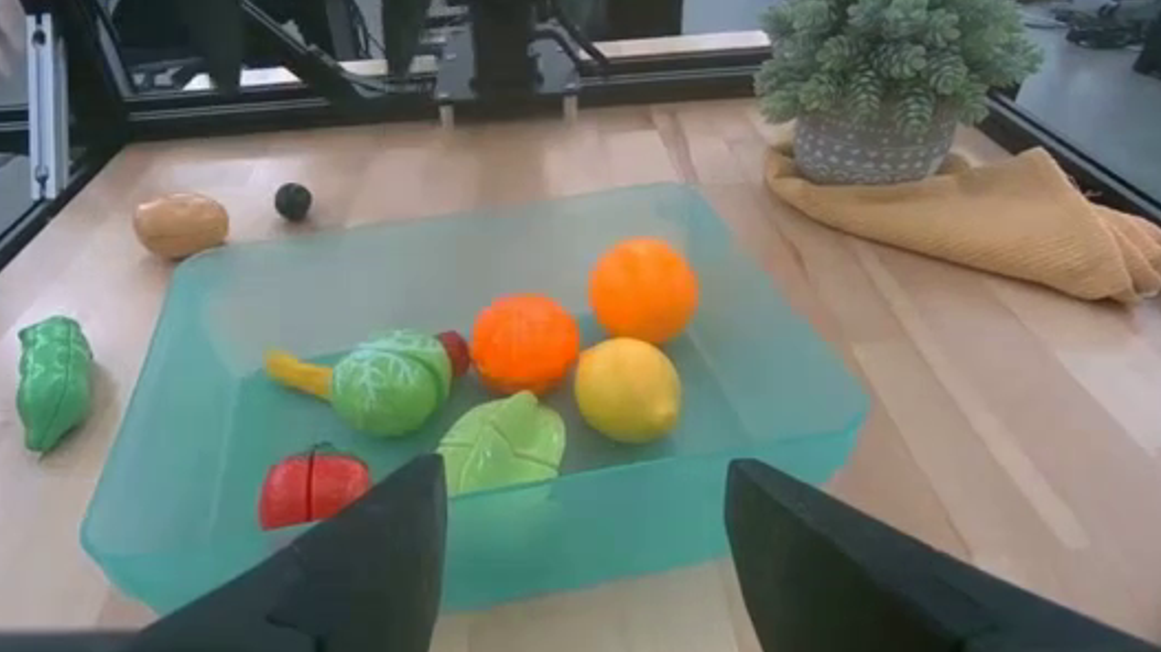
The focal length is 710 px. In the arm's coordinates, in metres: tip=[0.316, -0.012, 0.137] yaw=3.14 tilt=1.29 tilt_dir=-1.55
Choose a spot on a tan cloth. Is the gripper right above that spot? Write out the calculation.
Tan cloth: at (999, 216)
Where the gripper would land: below the image
Offset right in the image ≈ 0.251 m
Offset up in the image ≈ 0.297 m
Image right, in the arm's axes = (cos(yaw), sin(yaw)) = (cos(3.14), sin(3.14)) = (-1.000, 0.002)
Image up, in the arm's axes = (-sin(yaw), cos(yaw)) = (-0.002, -1.000)
Move = offset right * image right + offset up * image up = 0.251 * (-1.000, 0.002) + 0.297 * (-0.002, -1.000) = (-0.252, -0.296) m
Target = tip + move = (0.316, -0.012) + (-0.252, -0.296) = (0.064, -0.308) m
Length of the move = sqrt((-0.252)^2 + (-0.296)^2) = 0.389 m
Lined up (within 0.02 m)? 0.389 >= 0.02, so no
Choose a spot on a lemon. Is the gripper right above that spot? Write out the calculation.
Lemon: at (626, 375)
Where the gripper would land: below the image
Offset right in the image ≈ 0.025 m
Offset up in the image ≈ 0.161 m
Image right, in the arm's axes = (cos(yaw), sin(yaw)) = (cos(3.14), sin(3.14)) = (-1.000, 0.002)
Image up, in the arm's axes = (-sin(yaw), cos(yaw)) = (-0.002, -1.000)
Move = offset right * image right + offset up * image up = 0.025 * (-1.000, 0.002) + 0.161 * (-0.002, -1.000) = (-0.025, -0.161) m
Target = tip + move = (0.316, -0.012) + (-0.025, -0.161) = (0.291, -0.173) m
Length of the move = sqrt((-0.025)^2 + (-0.161)^2) = 0.163 m
Lined up (within 0.02 m)? 0.163 >= 0.02, so no
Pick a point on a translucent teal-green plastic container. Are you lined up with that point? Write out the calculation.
Translucent teal-green plastic container: at (298, 296)
Where the gripper would land: below the image
Offset right in the image ≈ -0.132 m
Offset up in the image ≈ 0.238 m
Image right, in the arm's axes = (cos(yaw), sin(yaw)) = (cos(3.14), sin(3.14)) = (-1.000, 0.002)
Image up, in the arm's axes = (-sin(yaw), cos(yaw)) = (-0.002, -1.000)
Move = offset right * image right + offset up * image up = -0.132 * (-1.000, 0.002) + 0.238 * (-0.002, -1.000) = (0.132, -0.238) m
Target = tip + move = (0.316, -0.012) + (0.132, -0.238) = (0.448, -0.250) m
Length of the move = sqrt(0.132^2 + (-0.238)^2) = 0.272 m
Lined up (within 0.02 m)? 0.272 >= 0.02, so no
